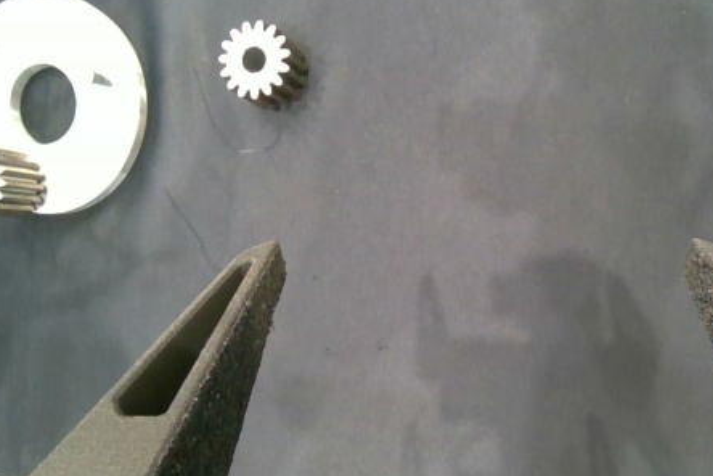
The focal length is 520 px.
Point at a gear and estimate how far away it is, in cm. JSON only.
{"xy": [262, 60], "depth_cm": 29.1}
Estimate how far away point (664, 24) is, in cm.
26.8
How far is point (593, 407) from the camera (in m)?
0.284
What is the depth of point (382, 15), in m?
0.294
